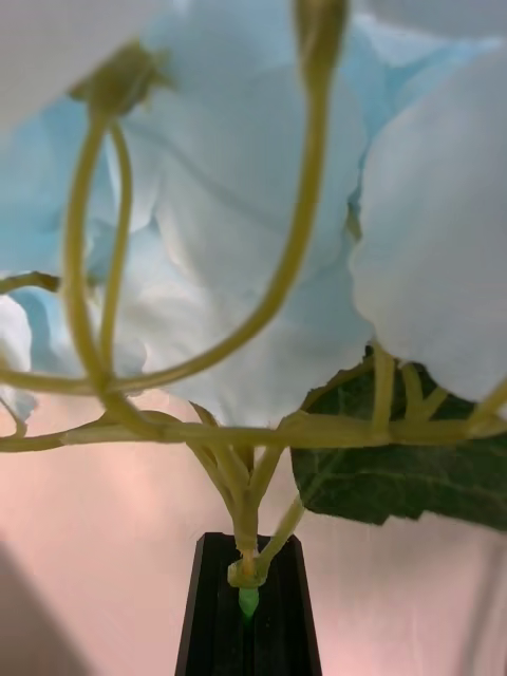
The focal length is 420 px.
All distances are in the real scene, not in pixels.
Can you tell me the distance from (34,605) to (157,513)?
59 mm

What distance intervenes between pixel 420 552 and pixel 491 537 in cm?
2.4

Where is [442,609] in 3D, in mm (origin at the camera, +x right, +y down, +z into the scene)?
(67, 96, 144)

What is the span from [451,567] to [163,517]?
0.101 metres

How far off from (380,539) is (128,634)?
0.318 feet

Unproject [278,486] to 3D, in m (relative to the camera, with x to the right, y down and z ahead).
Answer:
(0.010, 0.052, 0.146)

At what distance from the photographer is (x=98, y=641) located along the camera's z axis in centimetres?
14.9

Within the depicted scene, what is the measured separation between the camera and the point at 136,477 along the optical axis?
139 mm

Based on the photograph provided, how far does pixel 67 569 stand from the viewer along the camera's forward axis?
0.476 feet

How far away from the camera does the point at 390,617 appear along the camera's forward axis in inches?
5.71

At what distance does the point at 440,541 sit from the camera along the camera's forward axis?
141 mm

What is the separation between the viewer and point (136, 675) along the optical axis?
0.494 ft

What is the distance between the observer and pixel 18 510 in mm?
142

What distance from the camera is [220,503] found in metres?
0.140

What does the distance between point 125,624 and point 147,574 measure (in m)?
0.023

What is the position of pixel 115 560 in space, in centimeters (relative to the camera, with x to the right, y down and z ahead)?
(-4.8, 7.8, 14.4)

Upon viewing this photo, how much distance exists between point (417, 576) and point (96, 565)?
11.2cm

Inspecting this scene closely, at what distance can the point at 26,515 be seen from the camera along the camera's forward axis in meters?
0.143
